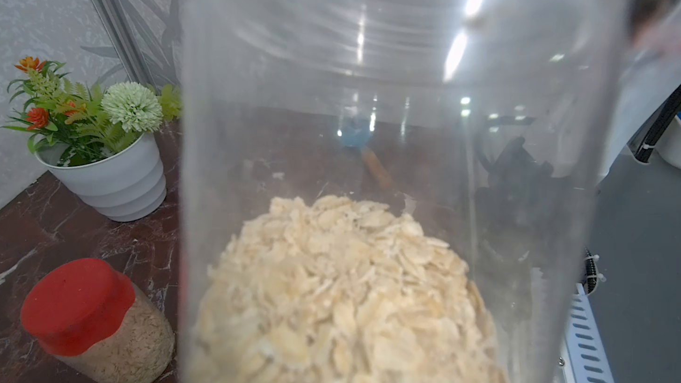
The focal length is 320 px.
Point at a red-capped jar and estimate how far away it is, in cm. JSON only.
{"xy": [89, 317], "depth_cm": 24.6}
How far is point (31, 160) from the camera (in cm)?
55.2
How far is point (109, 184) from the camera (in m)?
0.406
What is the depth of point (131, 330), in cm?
27.9
